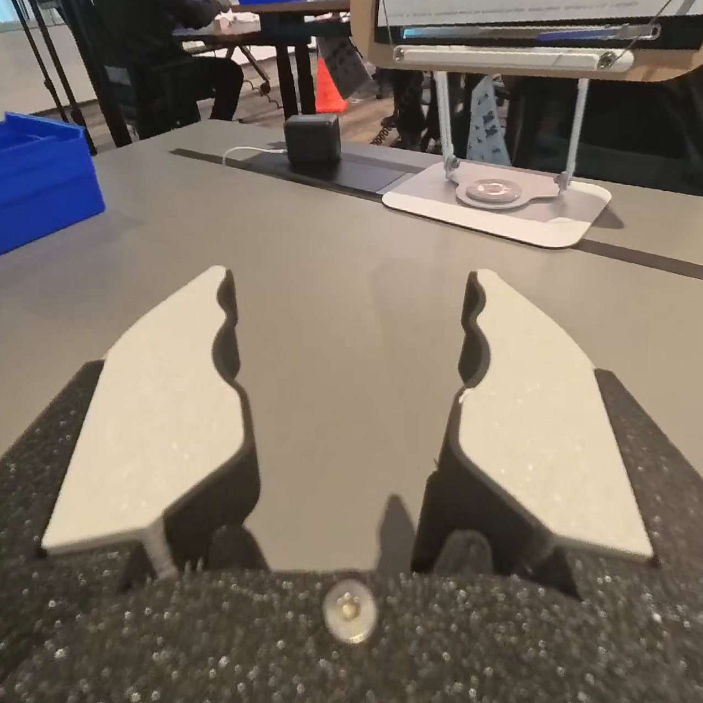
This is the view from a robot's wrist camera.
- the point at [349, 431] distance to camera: 0.283 m
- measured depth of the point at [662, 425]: 0.268 m
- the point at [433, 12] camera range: 0.387 m
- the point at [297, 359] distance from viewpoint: 0.334 m
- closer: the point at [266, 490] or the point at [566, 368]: The point at [566, 368]
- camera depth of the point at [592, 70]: 0.334 m
